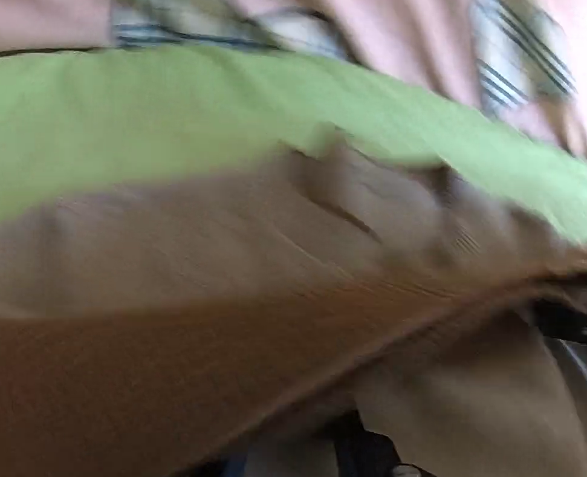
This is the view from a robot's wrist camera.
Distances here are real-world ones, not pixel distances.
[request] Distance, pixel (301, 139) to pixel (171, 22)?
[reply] about 14.9 centimeters
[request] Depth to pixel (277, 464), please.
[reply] about 10.1 centimeters
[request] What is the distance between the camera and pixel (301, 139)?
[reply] about 23.5 centimeters
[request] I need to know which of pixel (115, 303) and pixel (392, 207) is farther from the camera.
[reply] pixel (392, 207)
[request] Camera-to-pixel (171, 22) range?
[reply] about 25.0 centimeters
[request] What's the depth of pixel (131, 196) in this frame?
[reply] about 15.0 centimeters
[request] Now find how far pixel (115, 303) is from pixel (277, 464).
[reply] about 8.0 centimeters
